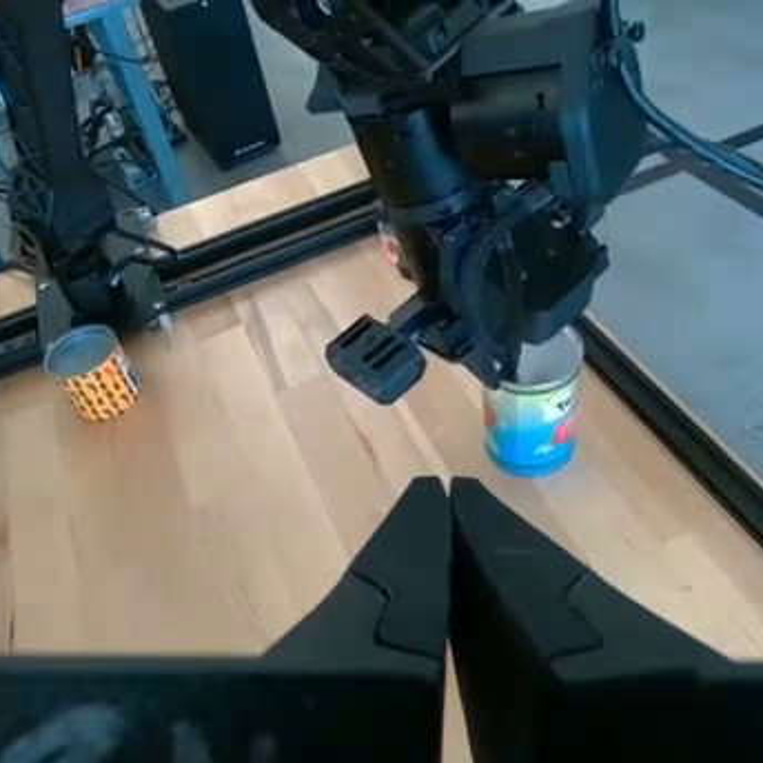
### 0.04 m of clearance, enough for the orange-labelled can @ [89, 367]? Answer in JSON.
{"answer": false}

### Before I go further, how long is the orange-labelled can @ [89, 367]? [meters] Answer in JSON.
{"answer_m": 0.086}

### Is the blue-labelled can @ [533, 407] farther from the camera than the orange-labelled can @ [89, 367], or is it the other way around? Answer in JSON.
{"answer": "orange-labelled can"}

